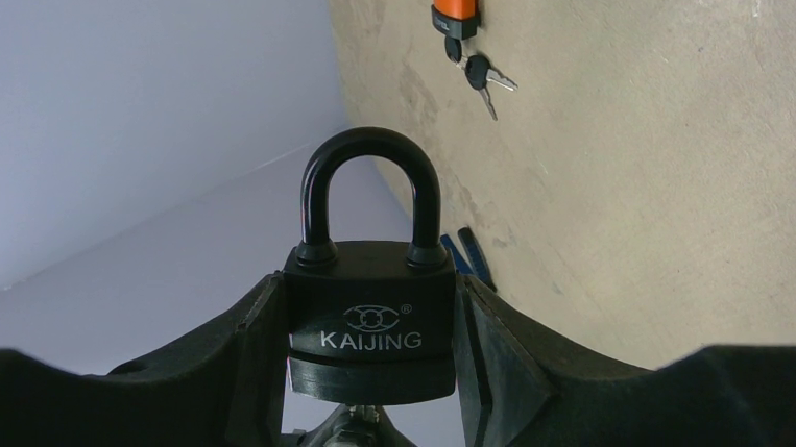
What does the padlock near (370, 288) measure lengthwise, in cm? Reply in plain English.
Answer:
It comes to about 8.7 cm.
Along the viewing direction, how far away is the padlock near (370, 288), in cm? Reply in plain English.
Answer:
About 13.3 cm.
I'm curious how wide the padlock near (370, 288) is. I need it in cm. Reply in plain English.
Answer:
That'd be about 5.2 cm.
